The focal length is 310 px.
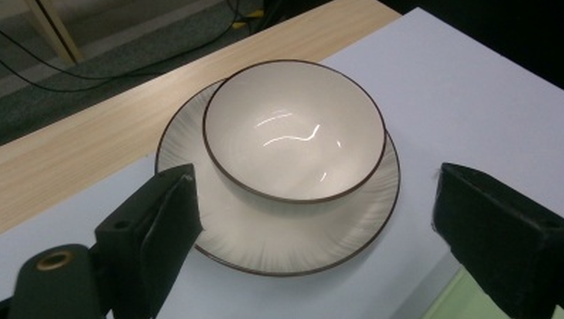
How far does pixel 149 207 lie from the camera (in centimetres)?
7.0

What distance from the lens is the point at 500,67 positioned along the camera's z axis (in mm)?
359

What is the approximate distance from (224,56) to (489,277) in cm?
35.6

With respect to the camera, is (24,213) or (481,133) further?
(481,133)

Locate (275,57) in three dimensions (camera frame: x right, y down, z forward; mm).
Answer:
(-8, -124, 376)

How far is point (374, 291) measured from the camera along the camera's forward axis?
0.210 metres

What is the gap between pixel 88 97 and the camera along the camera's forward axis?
118.2 cm

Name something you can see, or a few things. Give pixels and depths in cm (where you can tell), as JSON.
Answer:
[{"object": "bowl", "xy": [294, 128]}, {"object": "plate", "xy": [282, 231], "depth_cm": 22.3}]

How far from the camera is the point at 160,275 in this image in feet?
0.237

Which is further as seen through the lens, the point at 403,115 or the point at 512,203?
the point at 403,115

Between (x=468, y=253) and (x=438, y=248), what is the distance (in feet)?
0.556

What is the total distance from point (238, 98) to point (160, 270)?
16.3 cm

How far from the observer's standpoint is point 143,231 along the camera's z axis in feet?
0.213

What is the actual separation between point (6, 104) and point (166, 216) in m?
1.443

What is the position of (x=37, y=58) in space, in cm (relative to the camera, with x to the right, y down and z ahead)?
(-94.7, -39.0, 119.4)

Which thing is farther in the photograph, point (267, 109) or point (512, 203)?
point (267, 109)

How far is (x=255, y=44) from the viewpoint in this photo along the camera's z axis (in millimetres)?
390

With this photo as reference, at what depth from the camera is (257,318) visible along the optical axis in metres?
0.196
